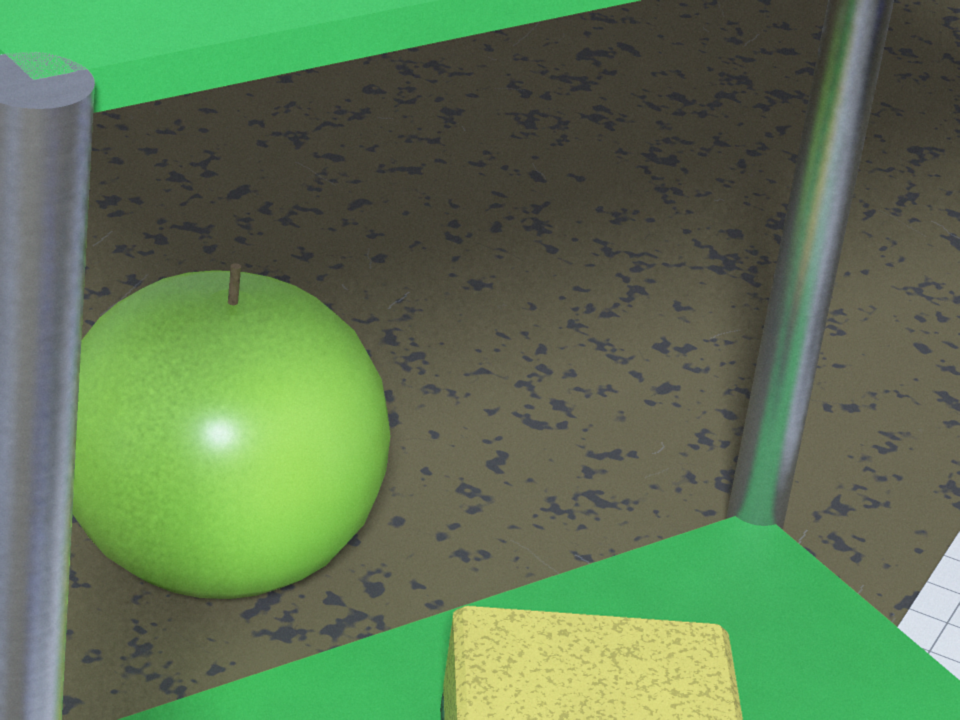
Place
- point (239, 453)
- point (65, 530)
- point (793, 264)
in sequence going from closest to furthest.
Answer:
point (65, 530), point (239, 453), point (793, 264)

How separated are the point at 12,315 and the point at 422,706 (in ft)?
1.091

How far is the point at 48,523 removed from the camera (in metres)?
0.404

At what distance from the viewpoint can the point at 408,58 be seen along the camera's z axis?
3.282 feet

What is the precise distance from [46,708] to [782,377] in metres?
0.363

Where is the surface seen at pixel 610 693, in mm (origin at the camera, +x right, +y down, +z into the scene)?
(29, 74, 664)

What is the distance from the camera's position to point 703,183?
3.118 ft

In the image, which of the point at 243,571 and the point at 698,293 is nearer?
the point at 243,571

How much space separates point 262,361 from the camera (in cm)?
70.0

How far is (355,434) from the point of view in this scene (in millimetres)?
710

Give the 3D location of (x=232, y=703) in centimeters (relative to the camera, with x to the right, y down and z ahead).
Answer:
(-5.8, 8.0, 69.4)

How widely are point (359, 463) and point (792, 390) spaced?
0.119 meters

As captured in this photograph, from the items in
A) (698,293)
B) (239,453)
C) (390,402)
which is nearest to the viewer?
(239,453)

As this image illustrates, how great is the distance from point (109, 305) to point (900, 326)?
0.770 feet

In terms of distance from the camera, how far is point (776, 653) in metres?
0.734

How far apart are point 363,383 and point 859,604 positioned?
142mm

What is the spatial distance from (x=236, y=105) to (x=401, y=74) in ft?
0.205

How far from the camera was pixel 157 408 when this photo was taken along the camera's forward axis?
695mm

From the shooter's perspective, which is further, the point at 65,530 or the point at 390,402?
the point at 390,402

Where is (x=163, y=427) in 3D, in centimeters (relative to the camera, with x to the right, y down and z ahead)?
(-7.4, 1.6, 69.4)

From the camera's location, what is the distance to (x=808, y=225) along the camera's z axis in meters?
0.732

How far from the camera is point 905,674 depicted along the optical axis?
0.733 meters
